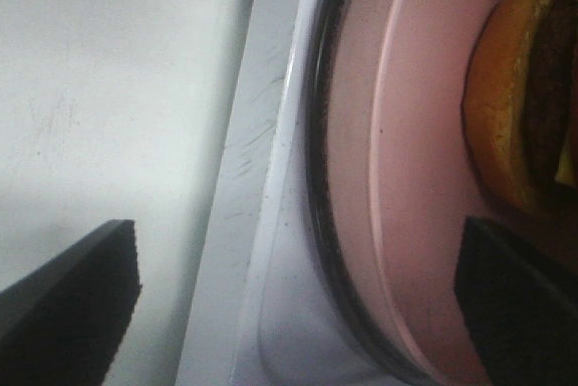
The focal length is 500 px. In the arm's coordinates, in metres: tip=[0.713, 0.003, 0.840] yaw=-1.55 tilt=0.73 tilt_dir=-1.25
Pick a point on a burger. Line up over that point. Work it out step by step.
Burger: at (542, 94)
Going straight down, the gripper lands at: (141, 180)
Error right in the image ~ 0.122 m
Error up in the image ~ 0.031 m
Image right, in the arm's axes = (cos(yaw), sin(yaw)) = (cos(-1.55), sin(-1.55)) = (0.021, -1.000)
Image up, in the arm's axes = (-sin(yaw), cos(yaw)) = (1.000, 0.021)
Move = error right * image right + error up * image up = 0.122 * (0.021, -1.000) + 0.031 * (1.000, 0.021) = (0.034, -0.121) m
Target = tip + move = (0.713, 0.003) + (0.034, -0.121) = (0.747, -0.118) m
Length of the move = sqrt(0.034**2 + (-0.121)**2) = 0.126 m
Lined up before moving (within 0.02 m)? 0.126 >= 0.02, so no
